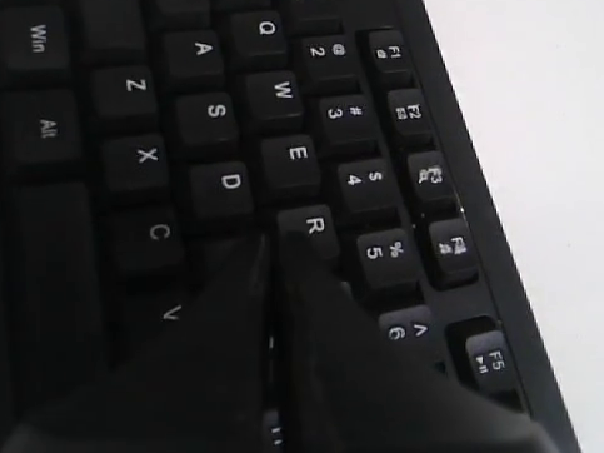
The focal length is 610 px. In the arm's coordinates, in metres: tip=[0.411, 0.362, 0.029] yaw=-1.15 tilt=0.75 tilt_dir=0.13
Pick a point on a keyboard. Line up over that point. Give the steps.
Keyboard: at (115, 86)
Where the gripper would land: (243, 317)
Error right in the image ≈ -0.034 m
Error up in the image ≈ 0.055 m
Image right, in the arm's axes = (cos(yaw), sin(yaw)) = (cos(-1.15), sin(-1.15)) = (0.408, -0.913)
Image up, in the arm's axes = (-sin(yaw), cos(yaw)) = (0.913, 0.408)
Move = error right × image right + error up × image up = -0.034 × (0.408, -0.913) + 0.055 × (0.913, 0.408) = (0.036, 0.053) m
Target = tip + move = (0.411, 0.362) + (0.036, 0.053) = (0.447, 0.415) m
Length of the move = √(0.036² + 0.053²) = 0.064 m
Lined up before moving (within 0.02 m)? 0.064 ≥ 0.02, so no
